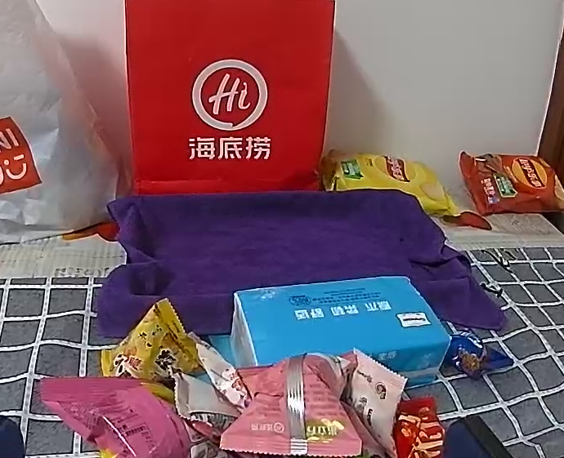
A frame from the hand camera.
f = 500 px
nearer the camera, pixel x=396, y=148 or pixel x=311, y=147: pixel x=311, y=147
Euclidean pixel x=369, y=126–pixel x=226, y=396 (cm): 52.1
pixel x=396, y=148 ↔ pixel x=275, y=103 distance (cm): 26.6
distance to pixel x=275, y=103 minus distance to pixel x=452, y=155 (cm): -22.0
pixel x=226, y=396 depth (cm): 31.2
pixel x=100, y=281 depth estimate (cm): 46.5
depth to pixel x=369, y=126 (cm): 73.1
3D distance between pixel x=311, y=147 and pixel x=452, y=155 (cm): 31.0
